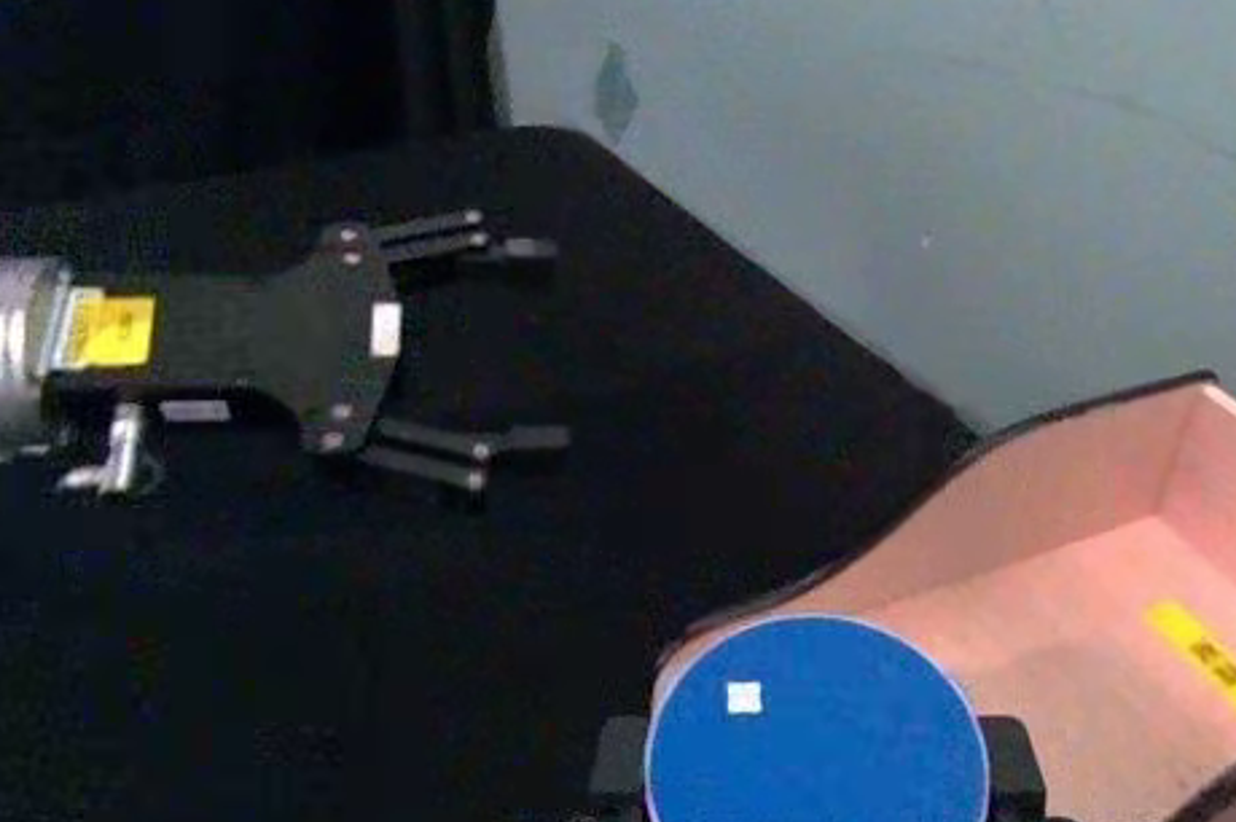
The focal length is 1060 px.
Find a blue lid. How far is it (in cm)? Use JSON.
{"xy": [815, 756], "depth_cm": 14.2}
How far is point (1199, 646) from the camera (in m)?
0.311
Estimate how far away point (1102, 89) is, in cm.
41.4
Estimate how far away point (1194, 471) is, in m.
0.337
